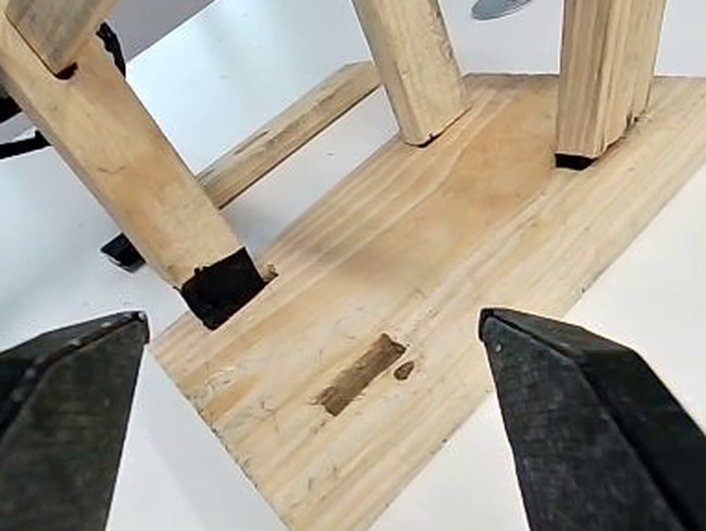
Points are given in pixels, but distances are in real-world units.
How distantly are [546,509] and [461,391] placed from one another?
0.12m

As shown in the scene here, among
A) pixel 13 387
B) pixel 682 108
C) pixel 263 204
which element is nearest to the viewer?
pixel 13 387

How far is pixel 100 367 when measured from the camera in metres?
0.08

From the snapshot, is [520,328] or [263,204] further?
[263,204]

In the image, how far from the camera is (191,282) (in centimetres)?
25.3

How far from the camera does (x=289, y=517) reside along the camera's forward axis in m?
0.17

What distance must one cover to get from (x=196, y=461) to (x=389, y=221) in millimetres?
139

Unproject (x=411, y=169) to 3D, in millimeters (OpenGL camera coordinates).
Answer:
(29, 49, -295)

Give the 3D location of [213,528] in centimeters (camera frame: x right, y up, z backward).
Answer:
(-5.3, -9.9, -20.2)

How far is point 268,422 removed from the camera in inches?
7.82

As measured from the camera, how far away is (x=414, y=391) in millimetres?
188

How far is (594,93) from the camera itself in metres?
0.22

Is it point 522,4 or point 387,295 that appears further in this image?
point 522,4

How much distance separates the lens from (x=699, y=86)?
0.26 metres

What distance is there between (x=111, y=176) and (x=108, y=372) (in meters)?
0.17

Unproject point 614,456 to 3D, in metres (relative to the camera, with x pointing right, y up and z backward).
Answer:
(0.028, -0.021, -0.063)

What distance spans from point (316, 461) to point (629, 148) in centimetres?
17.2

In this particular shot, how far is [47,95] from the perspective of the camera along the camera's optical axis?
0.22 metres

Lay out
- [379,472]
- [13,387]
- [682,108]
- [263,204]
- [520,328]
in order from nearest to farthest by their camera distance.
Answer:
[13,387]
[520,328]
[379,472]
[682,108]
[263,204]

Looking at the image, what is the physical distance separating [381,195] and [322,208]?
34 mm

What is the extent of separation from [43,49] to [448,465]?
21.3cm

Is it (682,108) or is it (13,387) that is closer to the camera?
(13,387)

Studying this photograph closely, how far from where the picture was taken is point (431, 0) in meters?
0.29
